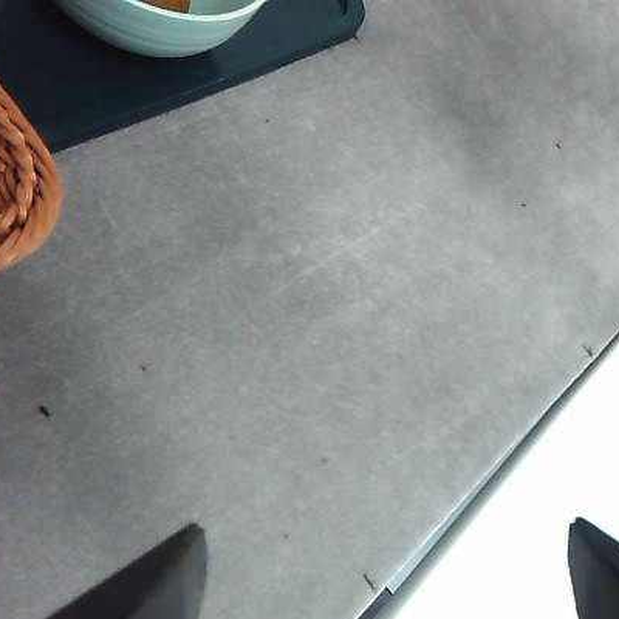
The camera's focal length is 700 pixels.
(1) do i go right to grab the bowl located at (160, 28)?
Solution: no
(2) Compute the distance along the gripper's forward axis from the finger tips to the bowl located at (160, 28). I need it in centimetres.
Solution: approx. 23.8 centimetres
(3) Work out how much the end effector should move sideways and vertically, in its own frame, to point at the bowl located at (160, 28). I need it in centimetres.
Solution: left: 10.1 centimetres; up: 10.4 centimetres
